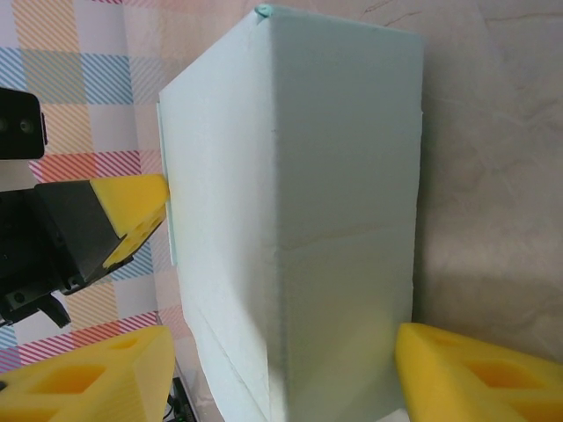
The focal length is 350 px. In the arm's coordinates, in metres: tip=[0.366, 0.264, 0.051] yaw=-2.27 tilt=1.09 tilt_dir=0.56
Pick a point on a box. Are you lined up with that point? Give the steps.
Box: pixel (343, 176)
Going straight down, the gripper lands at: (282, 342)
Offset right in the picture ~ 0.015 m
Offset up in the picture ~ 0.046 m
Picture right, in the arm's axes = (cos(yaw), sin(yaw)) = (cos(-2.27), sin(-2.27)) = (-0.644, -0.765)
Picture up, in the arm's axes = (-sin(yaw), cos(yaw)) = (0.765, -0.644)
Move = offset right * picture right + offset up * picture up = 0.015 * (-0.644, -0.765) + 0.046 * (0.765, -0.644) = (0.026, -0.041) m
New position = tip + move = (0.366, 0.264) + (0.026, -0.041) = (0.392, 0.223) m
Length of the move = sqrt(0.026**2 + (-0.041)**2) = 0.049 m
Lined up (within 0.02 m)? 0.049 >= 0.02, so no
